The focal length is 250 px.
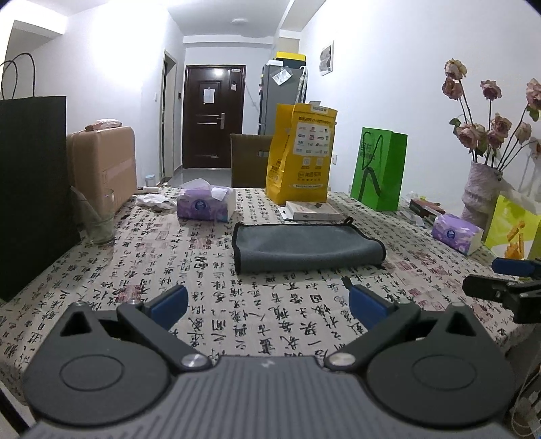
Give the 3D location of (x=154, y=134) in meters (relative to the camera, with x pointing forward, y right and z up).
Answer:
(3.035, -1.560, 1.233)

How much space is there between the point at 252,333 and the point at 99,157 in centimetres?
48.7

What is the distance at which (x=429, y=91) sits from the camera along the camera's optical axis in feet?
2.95

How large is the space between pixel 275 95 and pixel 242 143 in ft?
6.51

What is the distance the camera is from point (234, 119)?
441.2 centimetres

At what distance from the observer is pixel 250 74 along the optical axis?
4127 mm

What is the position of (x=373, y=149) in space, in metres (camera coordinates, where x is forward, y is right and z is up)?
(0.774, 0.352, 0.255)

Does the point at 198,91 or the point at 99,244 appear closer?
the point at 99,244

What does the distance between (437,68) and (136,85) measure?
282.0 cm

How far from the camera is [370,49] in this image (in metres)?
1.32

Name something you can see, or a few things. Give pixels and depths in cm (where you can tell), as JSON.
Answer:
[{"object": "calligraphy-print tablecloth", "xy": [216, 324], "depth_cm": 29.9}, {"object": "black bag", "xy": [32, 189]}, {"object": "glass", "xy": [98, 220]}, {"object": "black hem", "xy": [235, 248], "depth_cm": 43.7}, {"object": "green bag", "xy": [378, 169], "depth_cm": 75.4}, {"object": "flat white box", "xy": [312, 211], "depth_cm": 65.5}]

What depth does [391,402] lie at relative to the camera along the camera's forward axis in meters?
0.04

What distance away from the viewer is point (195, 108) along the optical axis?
4267mm

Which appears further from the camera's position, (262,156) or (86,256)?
(262,156)

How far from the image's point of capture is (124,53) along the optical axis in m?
2.04

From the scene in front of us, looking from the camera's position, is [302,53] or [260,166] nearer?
[260,166]

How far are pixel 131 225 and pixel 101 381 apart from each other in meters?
0.58

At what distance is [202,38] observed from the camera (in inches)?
139.54
